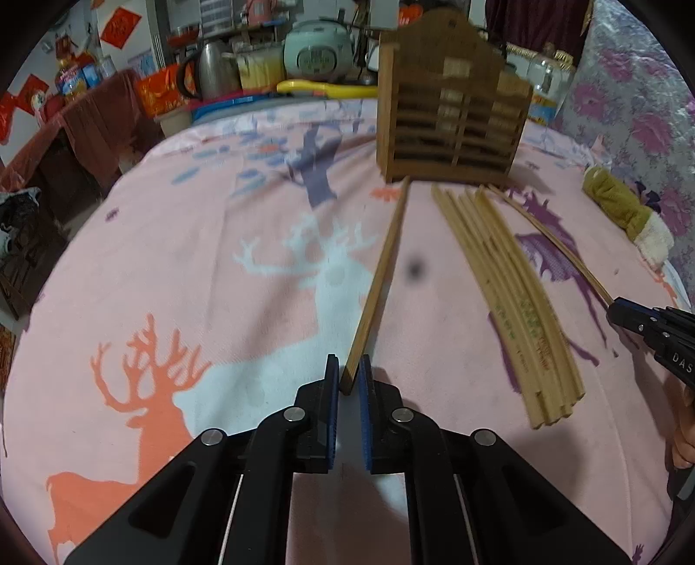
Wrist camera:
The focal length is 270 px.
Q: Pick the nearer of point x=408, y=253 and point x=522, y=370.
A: point x=522, y=370
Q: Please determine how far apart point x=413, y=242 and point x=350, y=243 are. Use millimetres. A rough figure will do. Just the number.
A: 46
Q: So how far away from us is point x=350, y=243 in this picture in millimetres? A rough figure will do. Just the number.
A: 185
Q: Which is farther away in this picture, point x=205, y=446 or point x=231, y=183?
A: point x=231, y=183
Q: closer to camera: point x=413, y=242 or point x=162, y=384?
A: point x=162, y=384
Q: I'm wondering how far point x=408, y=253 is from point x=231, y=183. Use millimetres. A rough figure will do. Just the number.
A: 191
